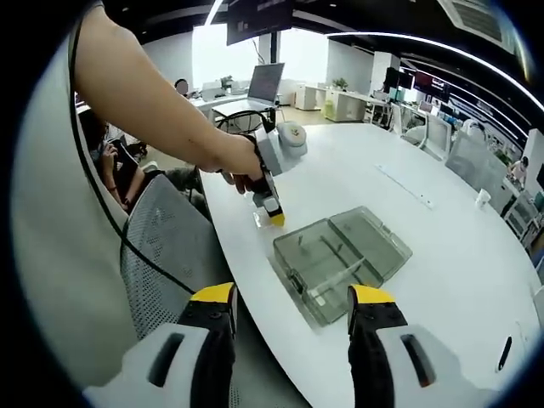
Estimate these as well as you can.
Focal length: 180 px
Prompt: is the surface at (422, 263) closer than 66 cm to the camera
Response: yes

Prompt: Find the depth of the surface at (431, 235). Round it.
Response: approximately 36 cm

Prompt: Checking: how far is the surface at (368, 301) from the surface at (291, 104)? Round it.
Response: approximately 503 cm

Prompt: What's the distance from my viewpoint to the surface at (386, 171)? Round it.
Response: approximately 59 cm

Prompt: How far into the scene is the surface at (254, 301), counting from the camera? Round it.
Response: approximately 25 cm

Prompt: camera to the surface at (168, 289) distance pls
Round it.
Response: approximately 18 cm

